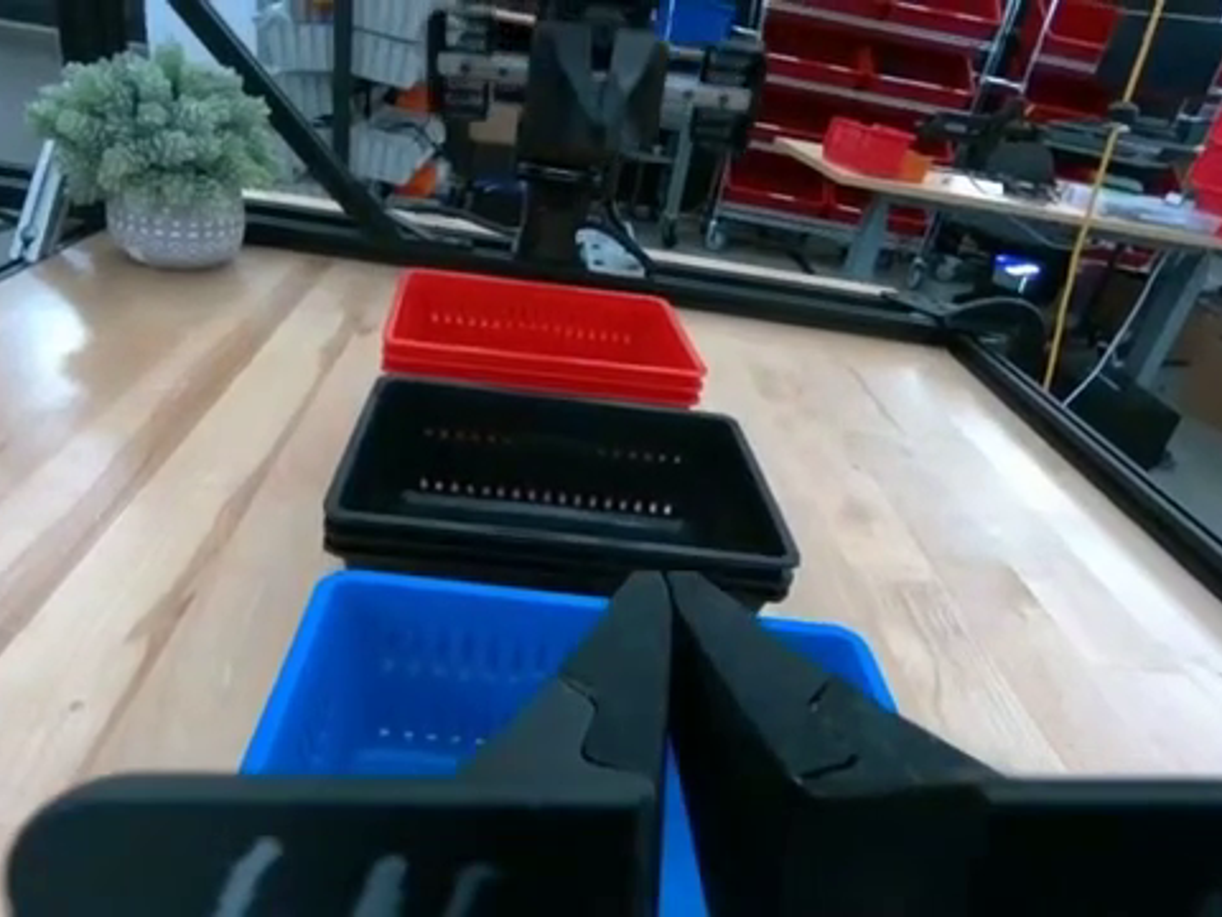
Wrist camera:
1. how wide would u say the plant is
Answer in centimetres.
13.2
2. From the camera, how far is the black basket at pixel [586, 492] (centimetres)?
37.1
